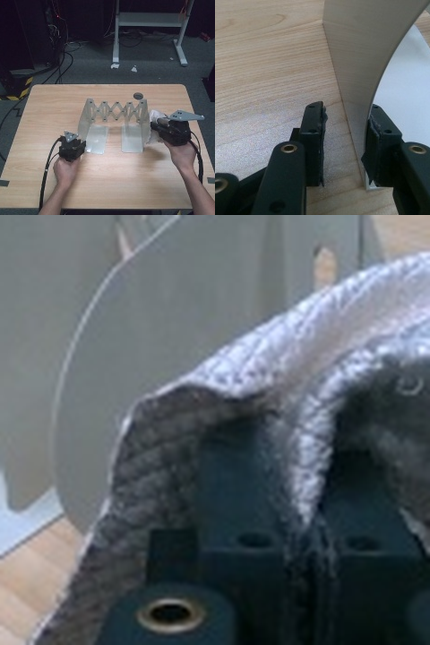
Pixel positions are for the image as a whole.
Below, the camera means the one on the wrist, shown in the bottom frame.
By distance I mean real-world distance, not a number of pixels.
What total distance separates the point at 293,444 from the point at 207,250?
4.81 inches

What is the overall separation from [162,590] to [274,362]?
0.123 ft

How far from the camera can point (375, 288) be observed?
0.354ft

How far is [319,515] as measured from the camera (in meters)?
0.086

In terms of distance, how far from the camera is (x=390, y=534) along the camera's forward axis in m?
0.081

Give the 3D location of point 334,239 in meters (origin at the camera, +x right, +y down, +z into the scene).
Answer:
(0.032, -0.051, 0.220)

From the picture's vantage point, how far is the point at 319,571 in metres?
0.081

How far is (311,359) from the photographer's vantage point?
0.104 metres

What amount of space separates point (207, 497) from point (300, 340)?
27mm

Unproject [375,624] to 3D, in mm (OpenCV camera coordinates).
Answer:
(15, 19, 78)

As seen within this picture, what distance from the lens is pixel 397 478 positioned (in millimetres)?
102

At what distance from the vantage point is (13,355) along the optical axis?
26.7cm

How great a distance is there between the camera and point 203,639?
6.8 centimetres

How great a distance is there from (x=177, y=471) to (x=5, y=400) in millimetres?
183

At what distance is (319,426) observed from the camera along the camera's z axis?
0.311 ft

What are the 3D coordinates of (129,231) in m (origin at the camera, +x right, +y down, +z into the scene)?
(-0.029, -0.066, 0.273)
